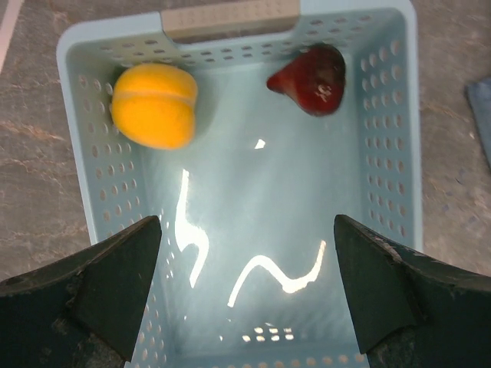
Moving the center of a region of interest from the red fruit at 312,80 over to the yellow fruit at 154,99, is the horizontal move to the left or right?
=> left
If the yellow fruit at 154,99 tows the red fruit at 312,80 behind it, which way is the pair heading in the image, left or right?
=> left
